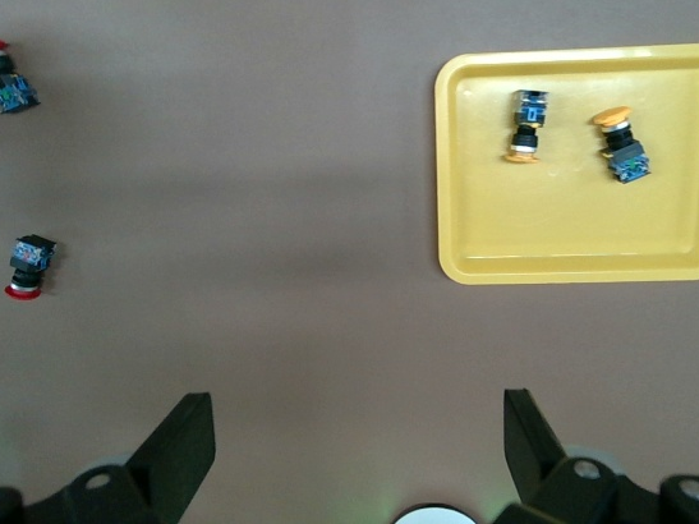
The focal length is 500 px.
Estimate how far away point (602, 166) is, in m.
0.576
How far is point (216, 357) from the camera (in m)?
0.663
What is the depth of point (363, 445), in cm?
67.9
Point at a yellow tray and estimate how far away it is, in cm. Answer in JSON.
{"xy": [555, 220], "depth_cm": 59.4}
